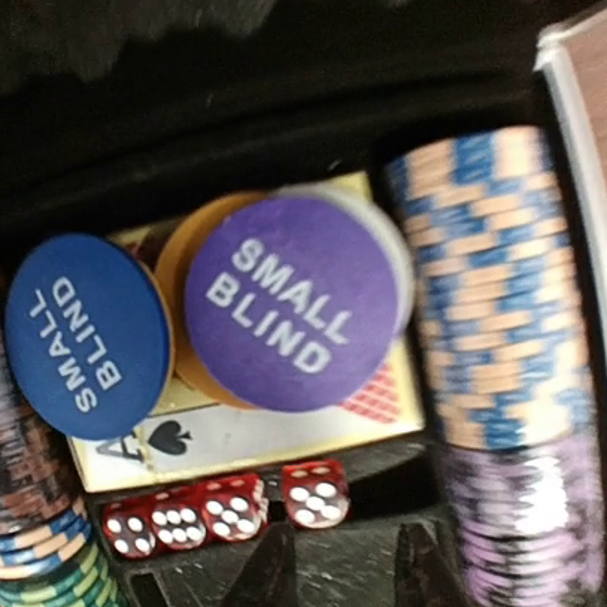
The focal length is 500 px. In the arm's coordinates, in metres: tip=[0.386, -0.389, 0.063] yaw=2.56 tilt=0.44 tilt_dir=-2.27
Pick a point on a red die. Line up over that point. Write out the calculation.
Red die: at (315, 486)
Going straight down, the gripper lands at: (337, 487)
Gap right in the picture ≈ -0.006 m
Gap up in the picture ≈ 0.000 m
Picture right, in the arm's axes = (cos(yaw), sin(yaw)) = (cos(2.56), sin(2.56)) = (-0.836, 0.549)
Picture up, in the arm's axes = (-sin(yaw), cos(yaw)) = (-0.549, -0.836)
Move = gap right × picture right + gap up × picture up = -0.006 × (-0.836, 0.549) + 0.000 × (-0.549, -0.836) = (0.005, -0.003) m
Target = tip + move = (0.386, -0.389) + (0.005, -0.003) = (0.391, -0.392) m
Length of the move = √(0.005² + (-0.003)²) = 0.006 m
Lined up already (within 0.02 m)? 0.006 < 0.02, so yes
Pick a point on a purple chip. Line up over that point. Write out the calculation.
Purple chip: at (291, 294)
Going straight down, the gripper lands at: (337, 487)
Gap right in the picture ≈ -0.010 m
Gap up in the picture ≈ 0.051 m
Picture right, in the arm's axes = (cos(yaw), sin(yaw)) = (cos(2.56), sin(2.56)) = (-0.836, 0.549)
Picture up, in the arm's axes = (-sin(yaw), cos(yaw)) = (-0.549, -0.836)
Move = gap right × picture right + gap up × picture up = -0.010 × (-0.836, 0.549) + 0.051 × (-0.549, -0.836) = (-0.020, -0.048) m
Target = tip + move = (0.386, -0.389) + (-0.020, -0.048) = (0.366, -0.437) m
Length of the move = √((-0.020)² + (-0.048)²) = 0.052 m
Lined up already (within 0.02 m)? 0.052 ≥ 0.02, so no
